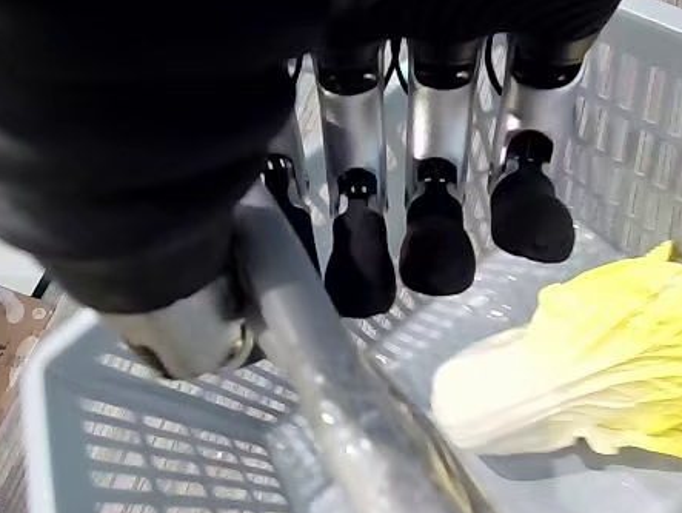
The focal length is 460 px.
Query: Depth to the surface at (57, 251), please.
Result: Around 67 mm.
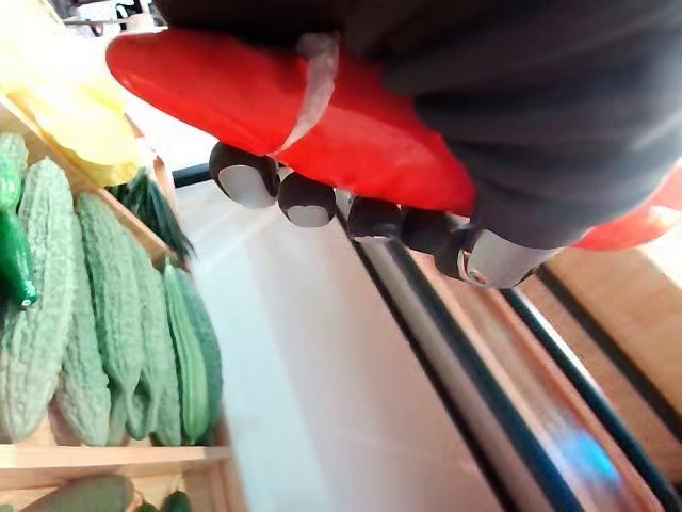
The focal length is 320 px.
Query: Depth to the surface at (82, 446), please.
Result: Around 305 mm.
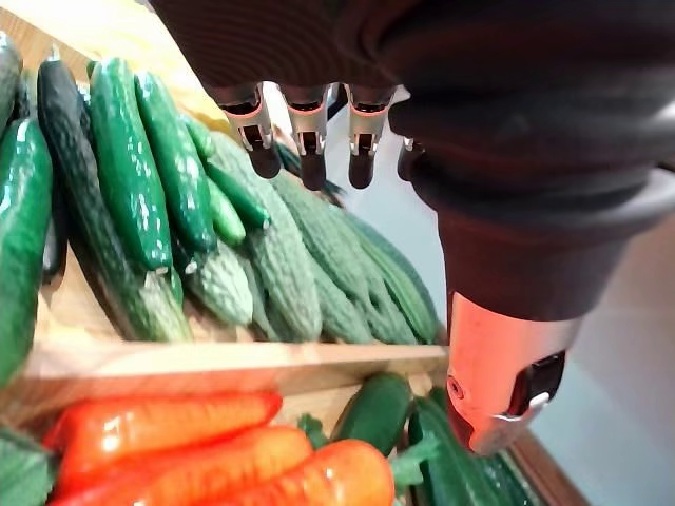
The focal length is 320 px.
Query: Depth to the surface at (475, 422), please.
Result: Around 119 mm.
